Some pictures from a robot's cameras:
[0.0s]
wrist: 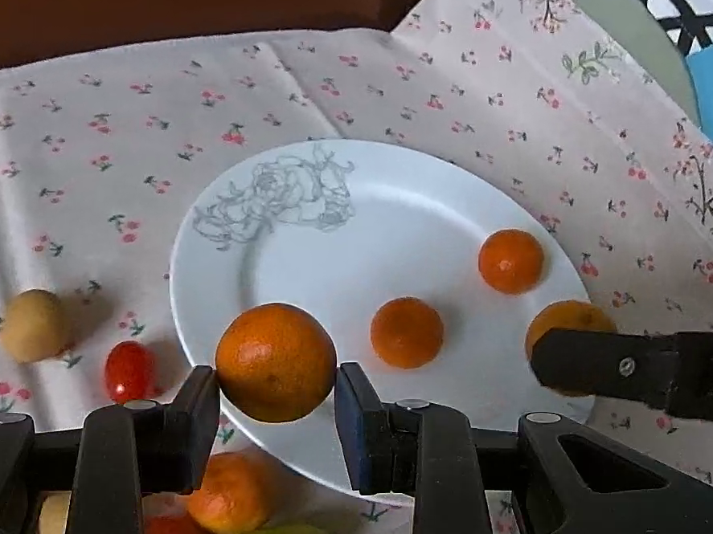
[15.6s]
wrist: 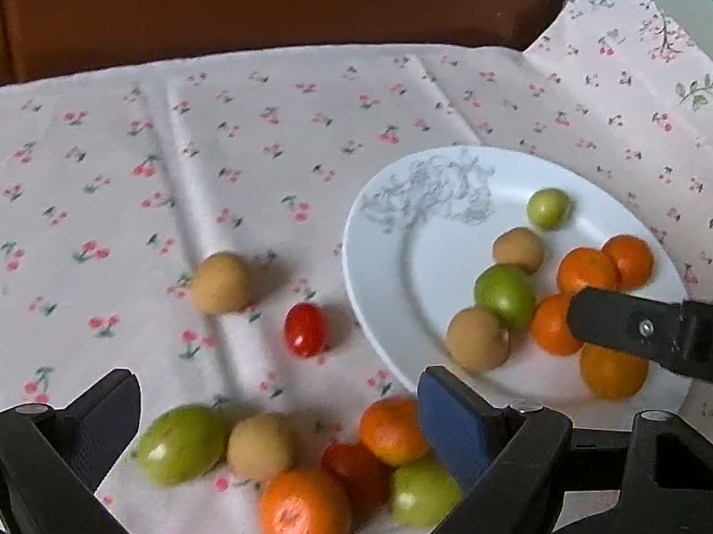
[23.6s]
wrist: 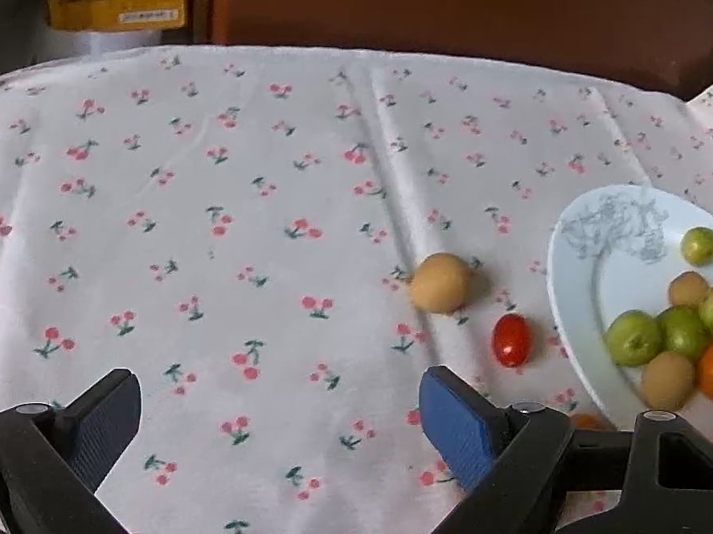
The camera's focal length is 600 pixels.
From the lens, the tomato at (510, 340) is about 24.9 centimeters away.
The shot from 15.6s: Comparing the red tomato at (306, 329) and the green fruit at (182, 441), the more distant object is the red tomato.
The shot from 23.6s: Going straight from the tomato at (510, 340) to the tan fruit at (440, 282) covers 4.2 centimeters.
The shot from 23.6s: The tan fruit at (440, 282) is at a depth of 25.8 centimeters.
